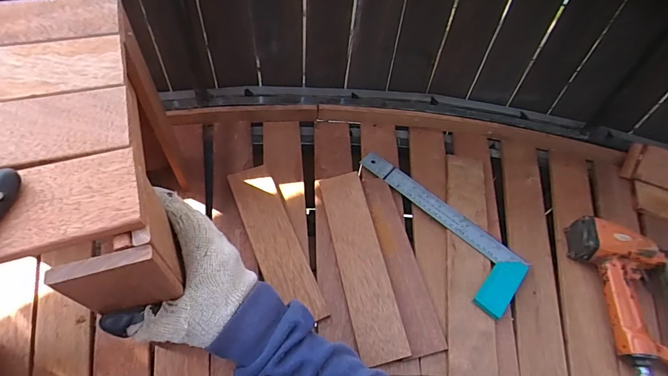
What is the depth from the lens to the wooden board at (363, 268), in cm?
54.2
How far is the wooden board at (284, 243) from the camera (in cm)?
54.5
